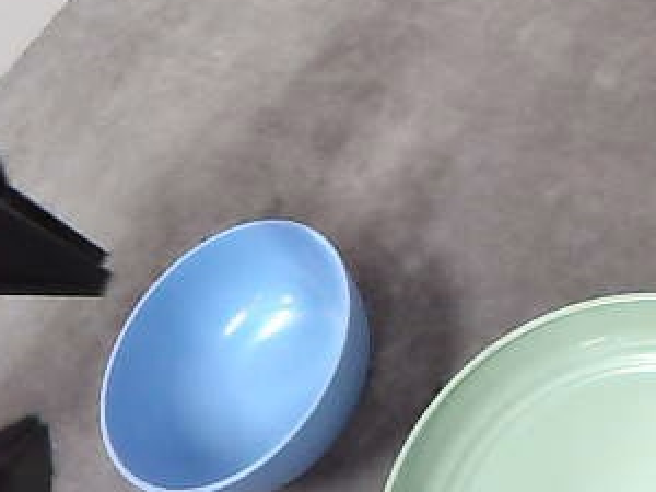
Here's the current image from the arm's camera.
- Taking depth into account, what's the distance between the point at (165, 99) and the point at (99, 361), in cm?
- 19.8 centimetres
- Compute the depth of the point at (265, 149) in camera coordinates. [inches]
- 23.5 inches
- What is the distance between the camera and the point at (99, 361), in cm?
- 57.5 centimetres
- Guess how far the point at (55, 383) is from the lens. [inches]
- 23.0 inches
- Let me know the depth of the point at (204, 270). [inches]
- 19.7 inches
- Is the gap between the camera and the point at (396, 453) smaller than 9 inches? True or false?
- False
